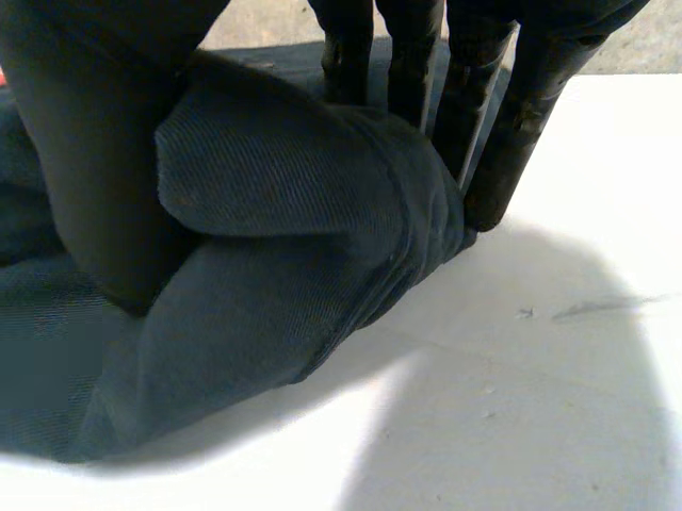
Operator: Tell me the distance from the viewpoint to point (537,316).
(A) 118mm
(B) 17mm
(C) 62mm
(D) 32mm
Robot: (A) 118mm
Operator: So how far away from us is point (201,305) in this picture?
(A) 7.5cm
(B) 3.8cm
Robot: (A) 7.5cm
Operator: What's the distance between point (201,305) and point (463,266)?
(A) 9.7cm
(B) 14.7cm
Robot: (A) 9.7cm
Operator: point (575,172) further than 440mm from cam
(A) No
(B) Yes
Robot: (A) No
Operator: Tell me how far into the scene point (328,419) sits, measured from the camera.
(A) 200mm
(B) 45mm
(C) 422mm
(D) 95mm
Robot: (D) 95mm
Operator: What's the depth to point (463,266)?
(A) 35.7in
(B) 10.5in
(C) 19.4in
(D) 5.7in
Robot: (D) 5.7in
